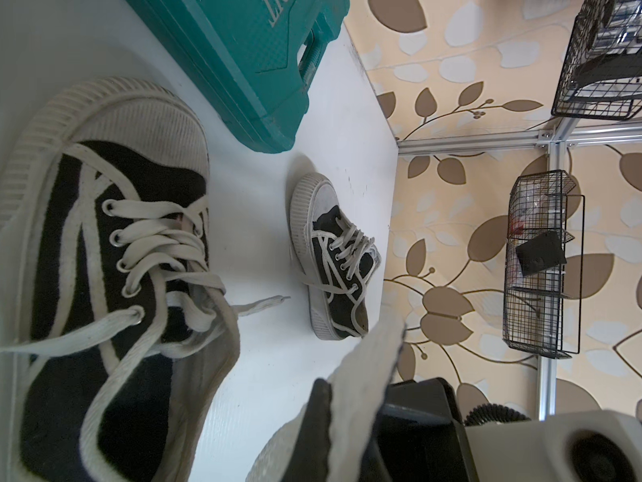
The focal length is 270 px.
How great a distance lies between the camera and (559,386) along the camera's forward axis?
0.592m

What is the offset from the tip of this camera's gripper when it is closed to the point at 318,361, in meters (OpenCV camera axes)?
(-0.008, 0.139, 0.358)

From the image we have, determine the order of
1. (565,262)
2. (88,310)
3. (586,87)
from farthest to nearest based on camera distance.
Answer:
(565,262), (586,87), (88,310)

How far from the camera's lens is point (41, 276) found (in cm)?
12.8

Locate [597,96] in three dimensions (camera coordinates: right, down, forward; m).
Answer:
(0.352, -0.172, 0.321)

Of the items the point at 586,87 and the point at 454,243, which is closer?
the point at 586,87

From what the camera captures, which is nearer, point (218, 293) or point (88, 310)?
point (88, 310)

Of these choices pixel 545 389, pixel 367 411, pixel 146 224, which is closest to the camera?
pixel 367 411

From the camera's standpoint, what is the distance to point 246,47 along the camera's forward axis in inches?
8.04

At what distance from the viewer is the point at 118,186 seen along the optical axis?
149 millimetres

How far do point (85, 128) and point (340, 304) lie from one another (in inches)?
11.76

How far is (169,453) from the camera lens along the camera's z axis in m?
0.171

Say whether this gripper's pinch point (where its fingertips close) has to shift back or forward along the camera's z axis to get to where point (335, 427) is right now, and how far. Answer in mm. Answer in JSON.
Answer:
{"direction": "back", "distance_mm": 25}

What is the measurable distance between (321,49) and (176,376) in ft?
1.114

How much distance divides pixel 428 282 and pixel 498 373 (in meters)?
0.270

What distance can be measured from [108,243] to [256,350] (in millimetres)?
212

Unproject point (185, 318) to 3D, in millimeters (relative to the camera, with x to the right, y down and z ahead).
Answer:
(-71, 38, 146)

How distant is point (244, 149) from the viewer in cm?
27.8

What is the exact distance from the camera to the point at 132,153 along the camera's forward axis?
0.517 feet

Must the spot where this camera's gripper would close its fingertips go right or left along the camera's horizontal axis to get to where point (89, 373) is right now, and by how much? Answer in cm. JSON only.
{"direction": "left", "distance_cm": 10.6}

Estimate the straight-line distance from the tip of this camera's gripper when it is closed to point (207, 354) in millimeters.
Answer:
117

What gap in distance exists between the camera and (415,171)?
0.845 meters

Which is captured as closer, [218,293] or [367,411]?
[367,411]

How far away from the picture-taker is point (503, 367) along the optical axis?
65.8cm

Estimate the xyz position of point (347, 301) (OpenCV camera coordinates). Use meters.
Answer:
(0.036, 0.075, 0.357)

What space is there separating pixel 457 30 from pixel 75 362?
2.047ft

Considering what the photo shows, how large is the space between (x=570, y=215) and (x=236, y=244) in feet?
2.581
